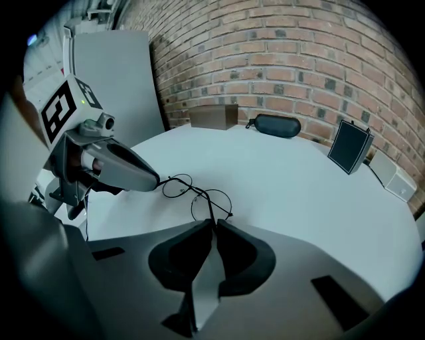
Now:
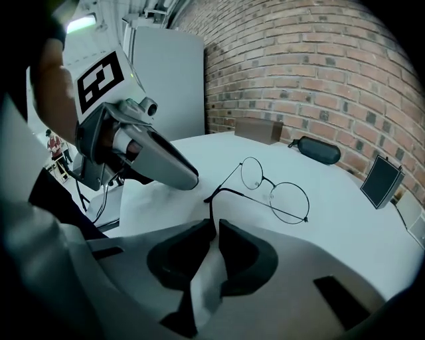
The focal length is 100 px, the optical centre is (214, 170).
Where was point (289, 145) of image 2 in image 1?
[247, 126]
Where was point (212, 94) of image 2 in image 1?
[164, 88]
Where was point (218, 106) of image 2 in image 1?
[172, 99]
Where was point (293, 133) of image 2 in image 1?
[250, 113]
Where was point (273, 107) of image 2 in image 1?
[226, 90]
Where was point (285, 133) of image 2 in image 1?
[242, 115]
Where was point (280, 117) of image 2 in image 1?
[234, 99]
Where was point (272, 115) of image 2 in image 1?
[226, 99]
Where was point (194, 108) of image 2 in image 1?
[147, 107]
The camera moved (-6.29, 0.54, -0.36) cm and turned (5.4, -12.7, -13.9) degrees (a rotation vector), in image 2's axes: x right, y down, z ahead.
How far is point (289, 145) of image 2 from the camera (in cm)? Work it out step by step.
Match in image 1: (247, 126)
Lens distortion: too large to triangulate
Estimated depth: about 35.5 cm
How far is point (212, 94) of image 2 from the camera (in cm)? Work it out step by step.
Match in image 1: (164, 88)
Lens distortion: too large to triangulate
Estimated depth: about 68.7 cm
